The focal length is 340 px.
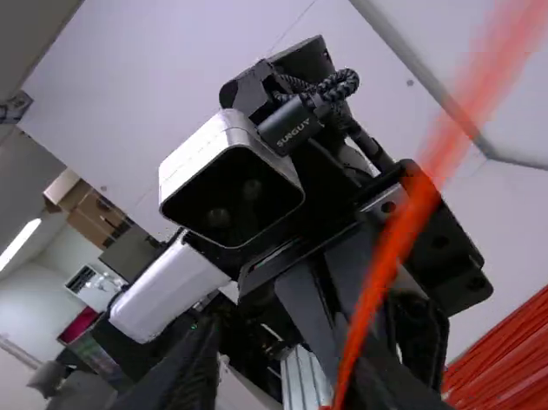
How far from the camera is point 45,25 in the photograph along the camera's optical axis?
30.29 inches

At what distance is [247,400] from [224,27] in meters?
0.764

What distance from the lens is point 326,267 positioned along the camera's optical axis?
0.450 feet

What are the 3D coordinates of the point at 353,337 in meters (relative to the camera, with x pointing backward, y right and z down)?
(-0.075, 0.018, 0.030)

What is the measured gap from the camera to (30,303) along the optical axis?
14.413 ft

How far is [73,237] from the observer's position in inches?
202.67

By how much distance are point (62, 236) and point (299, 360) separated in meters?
5.384

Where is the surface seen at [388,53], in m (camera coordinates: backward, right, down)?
(-0.825, 0.279, -0.369)

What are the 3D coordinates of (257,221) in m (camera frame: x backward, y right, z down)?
(-0.136, -0.007, 0.007)

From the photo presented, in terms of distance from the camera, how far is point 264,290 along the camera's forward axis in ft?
0.501

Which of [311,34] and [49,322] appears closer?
[311,34]

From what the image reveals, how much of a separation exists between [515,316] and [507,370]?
0.090 metres

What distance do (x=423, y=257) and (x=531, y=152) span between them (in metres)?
0.808

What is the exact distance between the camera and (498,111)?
74.2 cm

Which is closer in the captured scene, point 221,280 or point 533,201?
point 221,280

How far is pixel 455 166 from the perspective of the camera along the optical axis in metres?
0.900

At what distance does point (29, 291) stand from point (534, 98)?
5616 mm

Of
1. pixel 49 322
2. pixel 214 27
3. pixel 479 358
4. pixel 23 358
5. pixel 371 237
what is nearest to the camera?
pixel 371 237

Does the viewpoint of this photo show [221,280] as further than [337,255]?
Yes

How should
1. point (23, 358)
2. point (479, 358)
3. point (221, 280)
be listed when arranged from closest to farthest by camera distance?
point (221, 280)
point (479, 358)
point (23, 358)

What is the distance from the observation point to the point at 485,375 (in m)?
0.519

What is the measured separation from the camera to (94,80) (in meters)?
0.817

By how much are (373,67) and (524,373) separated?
688 mm
